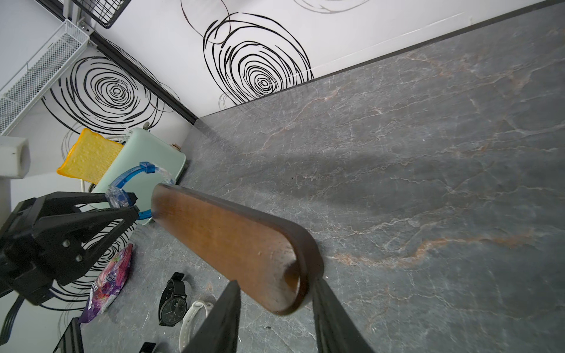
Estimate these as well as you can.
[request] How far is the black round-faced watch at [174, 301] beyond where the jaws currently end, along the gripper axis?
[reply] ~15 cm
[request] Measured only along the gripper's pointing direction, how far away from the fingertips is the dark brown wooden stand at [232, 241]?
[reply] ~4 cm
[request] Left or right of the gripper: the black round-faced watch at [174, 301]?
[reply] Left
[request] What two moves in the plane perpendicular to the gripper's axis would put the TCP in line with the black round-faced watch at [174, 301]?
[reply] 17 cm to the left, then 24 cm down
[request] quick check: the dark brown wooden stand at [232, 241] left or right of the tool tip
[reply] Left
